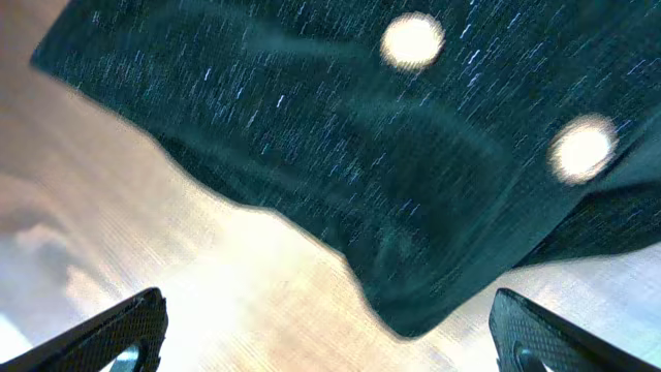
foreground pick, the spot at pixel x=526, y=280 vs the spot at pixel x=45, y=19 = the spot at pixel x=526, y=280
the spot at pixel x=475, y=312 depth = 227 millimetres
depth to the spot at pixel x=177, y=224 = 313 millimetres
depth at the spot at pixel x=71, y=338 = 65 millimetres
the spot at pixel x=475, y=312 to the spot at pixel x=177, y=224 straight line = 262 millimetres
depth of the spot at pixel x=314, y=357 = 281 millimetres
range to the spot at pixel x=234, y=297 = 302 millimetres
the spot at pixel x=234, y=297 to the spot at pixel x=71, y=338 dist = 250 millimetres
